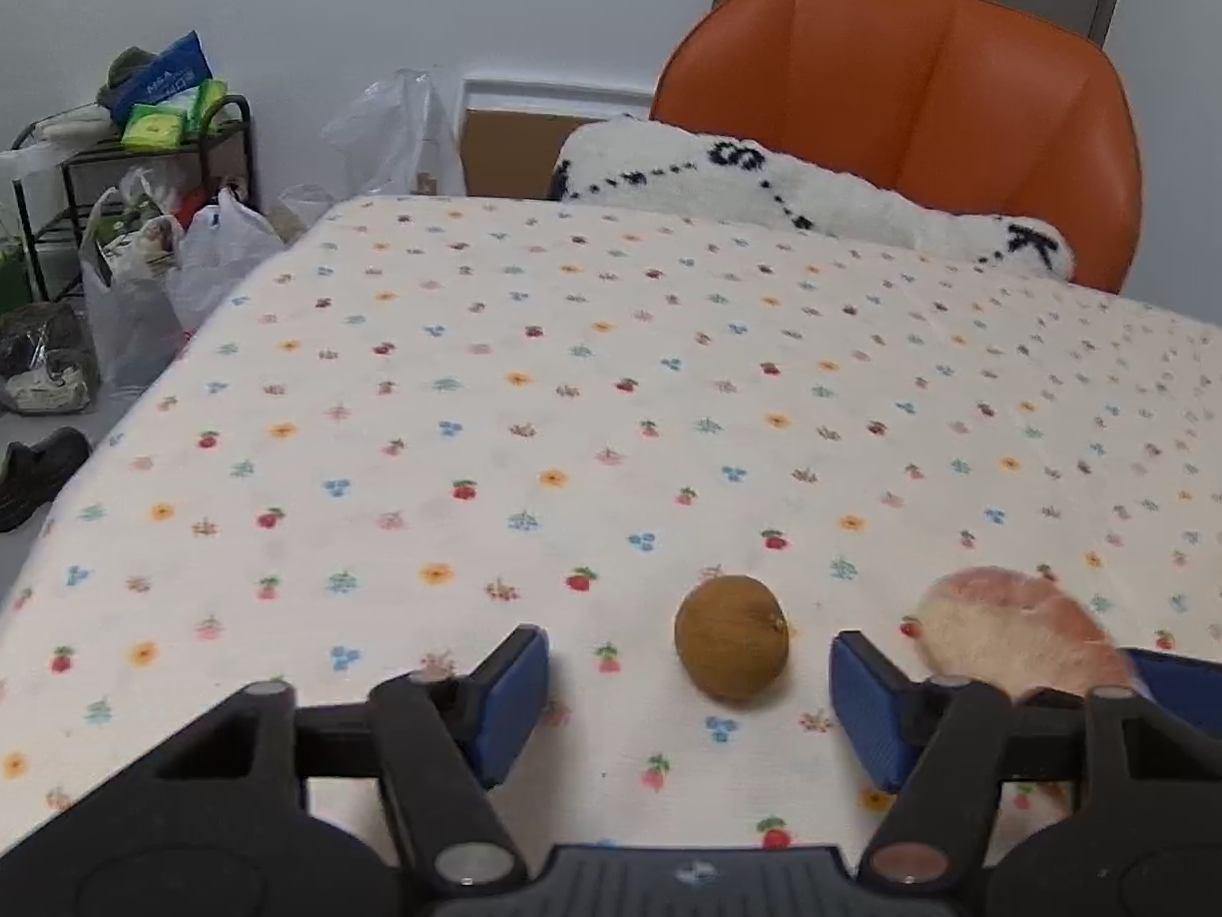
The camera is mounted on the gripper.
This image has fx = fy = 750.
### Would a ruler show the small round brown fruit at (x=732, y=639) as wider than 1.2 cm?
yes

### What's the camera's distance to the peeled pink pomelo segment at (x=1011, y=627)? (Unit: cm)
about 16.9 cm

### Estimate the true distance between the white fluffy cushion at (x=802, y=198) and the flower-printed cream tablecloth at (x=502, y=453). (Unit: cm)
about 48.1 cm

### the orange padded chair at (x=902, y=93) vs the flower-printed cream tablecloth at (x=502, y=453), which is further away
the orange padded chair

